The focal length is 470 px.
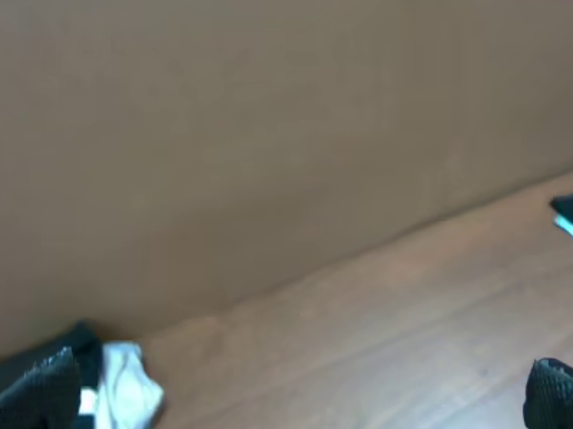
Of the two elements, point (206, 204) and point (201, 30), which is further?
point (206, 204)

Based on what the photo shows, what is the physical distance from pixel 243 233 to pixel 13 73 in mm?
337

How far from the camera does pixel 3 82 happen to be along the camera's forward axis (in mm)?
415

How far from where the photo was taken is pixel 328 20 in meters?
0.470

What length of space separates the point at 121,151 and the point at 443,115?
411mm

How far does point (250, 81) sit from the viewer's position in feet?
1.611

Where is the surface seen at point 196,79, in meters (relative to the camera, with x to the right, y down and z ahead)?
(-0.090, -0.136, 0.470)

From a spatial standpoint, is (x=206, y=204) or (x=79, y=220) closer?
(x=79, y=220)

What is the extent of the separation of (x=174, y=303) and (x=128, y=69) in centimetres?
39.1

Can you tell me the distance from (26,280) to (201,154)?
10.89 inches

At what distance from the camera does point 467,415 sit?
58.5cm

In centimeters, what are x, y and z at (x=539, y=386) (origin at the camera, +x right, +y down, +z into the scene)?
(4.9, 3.4, 8.9)

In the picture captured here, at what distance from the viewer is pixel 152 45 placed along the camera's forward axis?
432 mm

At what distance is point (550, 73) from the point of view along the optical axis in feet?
2.081

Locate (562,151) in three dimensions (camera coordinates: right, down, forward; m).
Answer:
(0.473, -0.109, 0.776)

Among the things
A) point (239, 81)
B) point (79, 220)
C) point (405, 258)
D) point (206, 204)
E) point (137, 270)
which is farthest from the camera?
point (405, 258)

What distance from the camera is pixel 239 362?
2.301 ft

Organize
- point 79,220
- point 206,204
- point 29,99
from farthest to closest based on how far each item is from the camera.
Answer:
point 206,204 → point 79,220 → point 29,99

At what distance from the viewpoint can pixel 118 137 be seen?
19.22 inches

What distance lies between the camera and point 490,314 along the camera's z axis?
0.669 meters

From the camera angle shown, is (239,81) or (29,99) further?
(239,81)

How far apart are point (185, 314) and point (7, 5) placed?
50.4cm

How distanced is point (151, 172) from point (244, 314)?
317 mm
